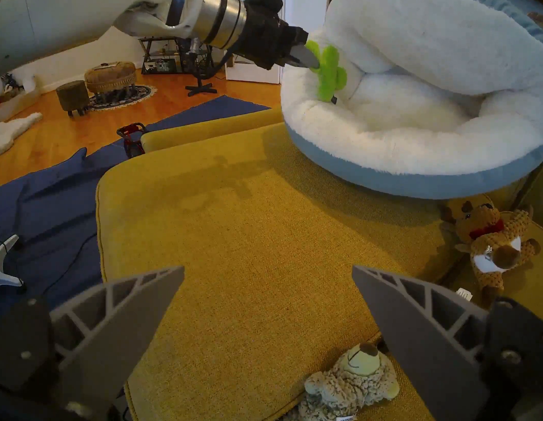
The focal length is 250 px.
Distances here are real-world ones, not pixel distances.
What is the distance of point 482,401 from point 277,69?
368.1 cm

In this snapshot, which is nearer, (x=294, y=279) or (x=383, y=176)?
(x=294, y=279)

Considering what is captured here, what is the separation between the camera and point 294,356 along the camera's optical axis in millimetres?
251

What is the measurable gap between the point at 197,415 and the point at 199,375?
0.123 feet

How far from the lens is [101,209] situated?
17.66 inches

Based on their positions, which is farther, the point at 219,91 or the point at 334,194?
the point at 219,91

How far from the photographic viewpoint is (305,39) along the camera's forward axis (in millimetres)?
339

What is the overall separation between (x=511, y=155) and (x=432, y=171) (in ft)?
0.338

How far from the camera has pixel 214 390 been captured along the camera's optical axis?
0.226m

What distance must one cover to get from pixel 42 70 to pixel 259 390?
5.262 meters

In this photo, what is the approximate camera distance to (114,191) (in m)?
0.459

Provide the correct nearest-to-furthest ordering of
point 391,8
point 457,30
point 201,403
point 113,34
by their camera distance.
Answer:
point 201,403, point 457,30, point 391,8, point 113,34

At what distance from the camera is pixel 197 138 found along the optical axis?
0.715m

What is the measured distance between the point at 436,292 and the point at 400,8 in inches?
16.83

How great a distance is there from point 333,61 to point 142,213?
0.430 m

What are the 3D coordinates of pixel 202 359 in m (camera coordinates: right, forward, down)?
(-0.070, 0.242, 0.152)

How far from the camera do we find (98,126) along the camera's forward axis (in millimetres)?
2304

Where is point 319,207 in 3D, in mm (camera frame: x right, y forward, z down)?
(78, 401, -4)

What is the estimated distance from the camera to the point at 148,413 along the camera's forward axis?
21.5 centimetres

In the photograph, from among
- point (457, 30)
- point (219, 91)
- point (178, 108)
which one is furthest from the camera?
point (219, 91)

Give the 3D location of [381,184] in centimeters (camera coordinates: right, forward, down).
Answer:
(15.9, 35.6, -3.7)

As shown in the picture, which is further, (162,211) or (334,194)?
(334,194)

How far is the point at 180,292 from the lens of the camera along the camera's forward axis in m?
0.292
